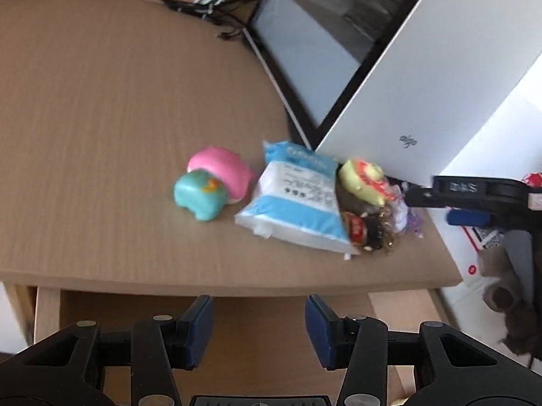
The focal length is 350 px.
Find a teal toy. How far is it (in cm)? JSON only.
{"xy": [199, 193], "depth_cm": 23.1}
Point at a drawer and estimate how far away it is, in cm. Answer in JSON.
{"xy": [258, 353], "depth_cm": 33.8}
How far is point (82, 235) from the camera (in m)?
0.197
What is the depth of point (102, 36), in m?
0.369
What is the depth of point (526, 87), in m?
0.300
